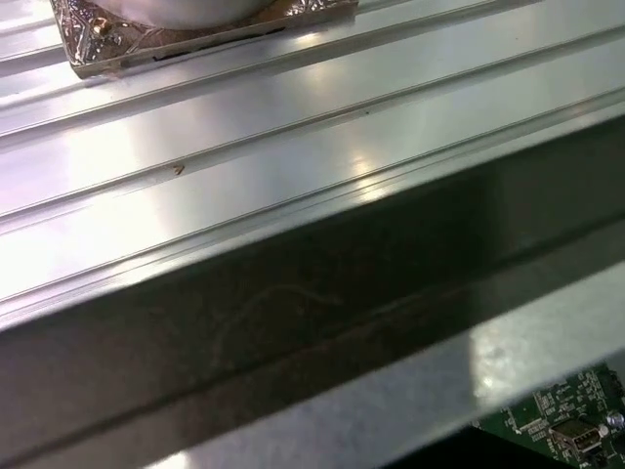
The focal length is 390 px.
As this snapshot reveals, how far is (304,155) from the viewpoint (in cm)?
21.3

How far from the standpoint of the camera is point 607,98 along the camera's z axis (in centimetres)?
24.2

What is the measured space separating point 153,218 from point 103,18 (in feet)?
0.356

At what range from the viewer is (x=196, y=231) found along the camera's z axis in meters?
0.201

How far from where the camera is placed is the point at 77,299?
0.187 meters

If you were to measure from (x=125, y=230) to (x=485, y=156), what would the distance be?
20.4 centimetres

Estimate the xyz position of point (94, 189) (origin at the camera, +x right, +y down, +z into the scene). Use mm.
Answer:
(-113, -26, 198)

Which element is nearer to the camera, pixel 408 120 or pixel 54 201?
pixel 54 201

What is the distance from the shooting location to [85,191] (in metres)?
0.197

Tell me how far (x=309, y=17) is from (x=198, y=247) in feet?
0.473

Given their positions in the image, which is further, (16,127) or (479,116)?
(479,116)

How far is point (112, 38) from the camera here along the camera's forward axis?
0.655 ft

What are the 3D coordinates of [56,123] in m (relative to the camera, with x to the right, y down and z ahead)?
(-0.134, -0.060, 0.200)

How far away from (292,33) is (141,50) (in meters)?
0.084

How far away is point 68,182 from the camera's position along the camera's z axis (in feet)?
0.645

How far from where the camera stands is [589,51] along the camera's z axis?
246mm

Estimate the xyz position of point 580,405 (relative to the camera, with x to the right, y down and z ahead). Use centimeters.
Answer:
(13.3, 8.2, 18.9)

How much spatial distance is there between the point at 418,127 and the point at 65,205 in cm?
19.5

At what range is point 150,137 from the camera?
205 mm

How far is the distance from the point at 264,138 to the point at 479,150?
12.6 centimetres

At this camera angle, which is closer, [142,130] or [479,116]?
[142,130]
